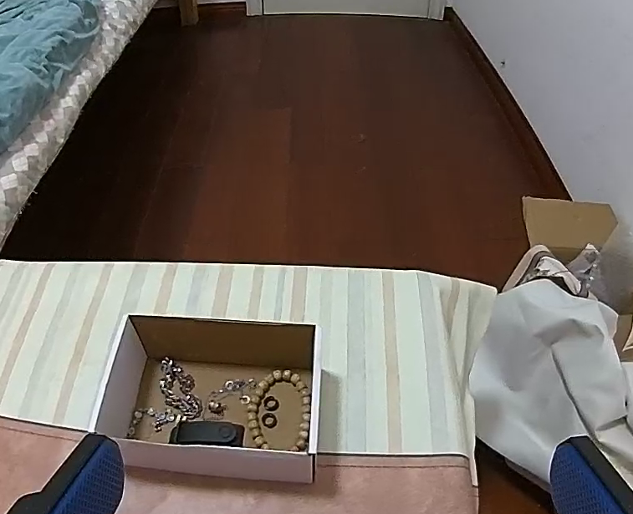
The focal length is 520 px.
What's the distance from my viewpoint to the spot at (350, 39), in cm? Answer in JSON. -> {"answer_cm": 209.4}
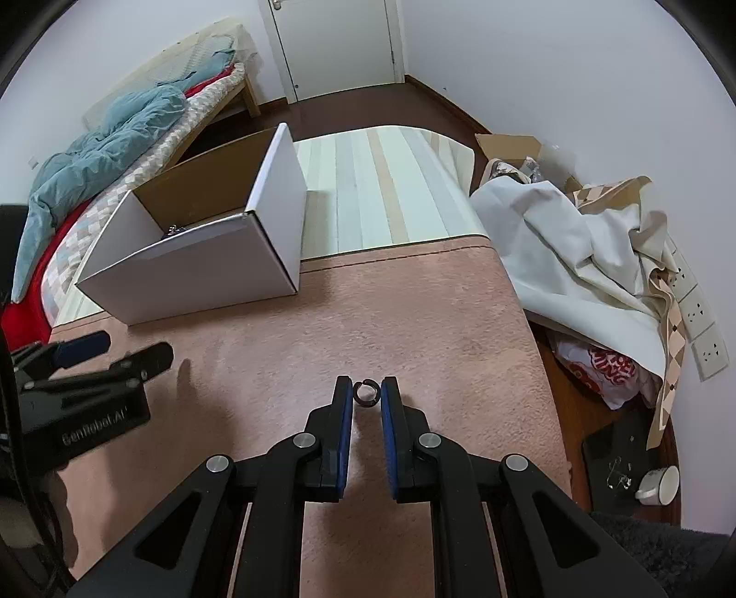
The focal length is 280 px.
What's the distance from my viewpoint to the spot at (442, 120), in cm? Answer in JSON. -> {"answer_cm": 122.9}
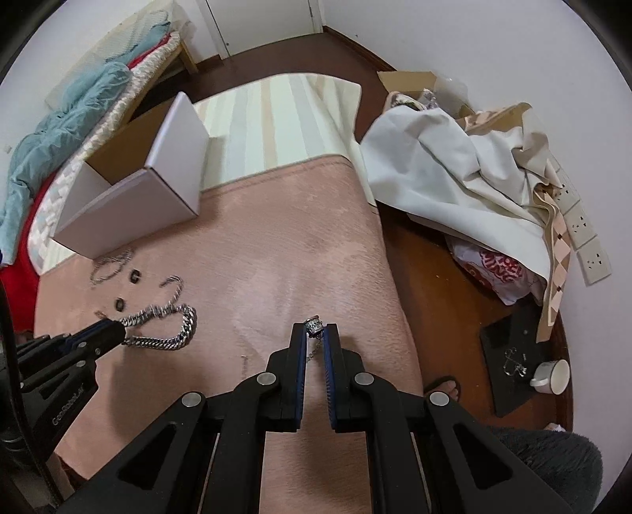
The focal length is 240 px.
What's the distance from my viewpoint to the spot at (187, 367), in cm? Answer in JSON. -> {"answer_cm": 15.0}
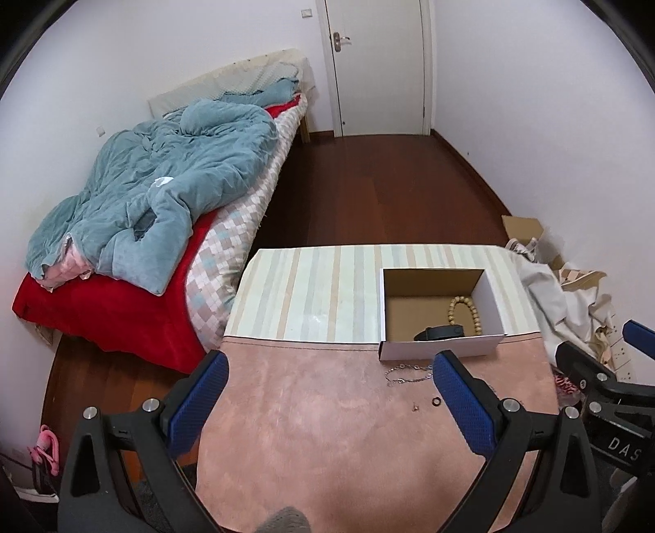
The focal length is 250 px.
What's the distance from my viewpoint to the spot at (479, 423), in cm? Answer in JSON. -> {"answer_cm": 6.3}
